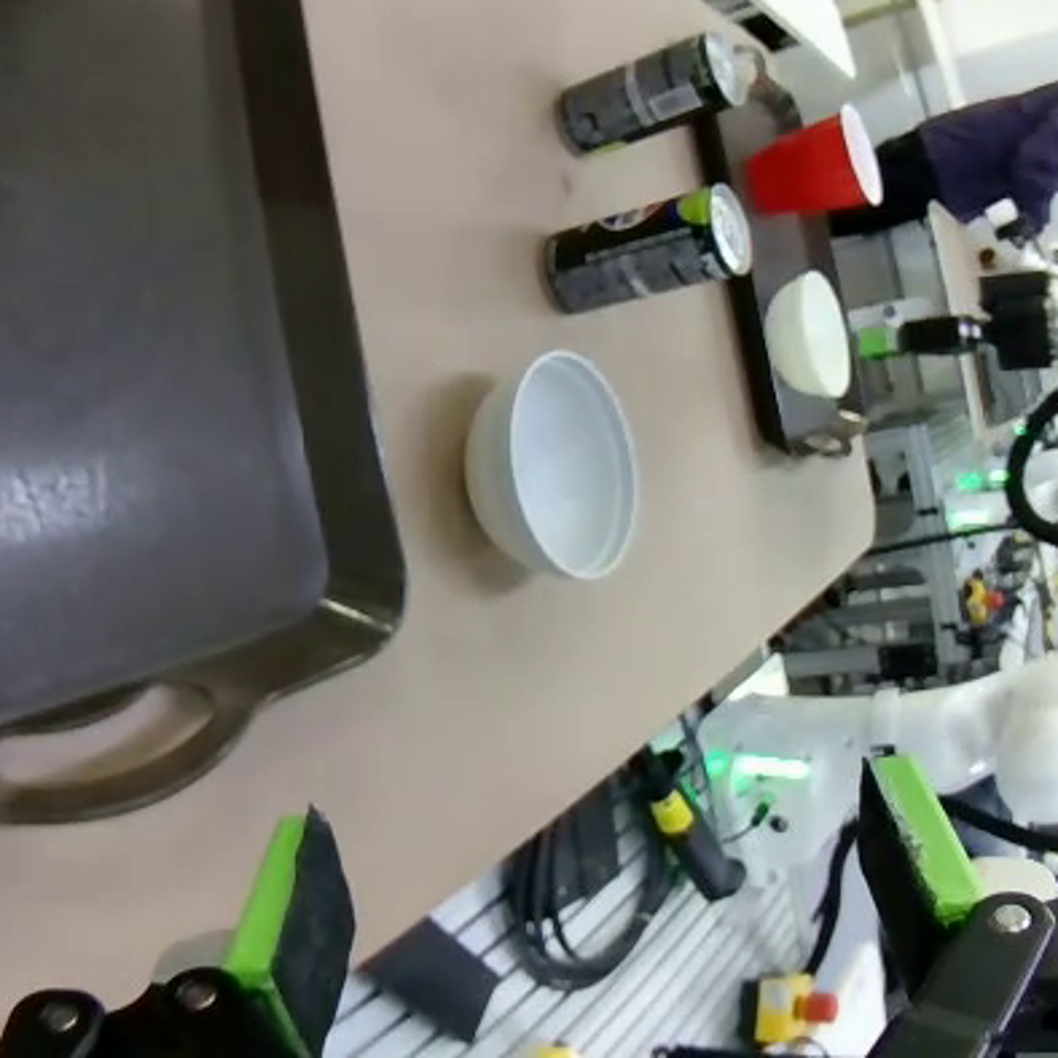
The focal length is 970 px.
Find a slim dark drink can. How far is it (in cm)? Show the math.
Position in the image: (683, 240)
Endpoints: (546, 276), (747, 226)
Size in pixels = √((747 - 546)² + (276 - 226)²) = 207 px
Actual size ≈ 11.9 cm
Depth = focal length · actual size / size in pixels = 970 · 11.9 / 207 = 55.8 cm
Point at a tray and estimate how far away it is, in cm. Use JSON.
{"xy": [38, 433], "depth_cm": 28.2}
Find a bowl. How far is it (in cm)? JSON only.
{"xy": [551, 479], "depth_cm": 51.6}
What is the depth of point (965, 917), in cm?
9.0
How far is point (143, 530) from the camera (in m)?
0.31
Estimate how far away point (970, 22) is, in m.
3.51
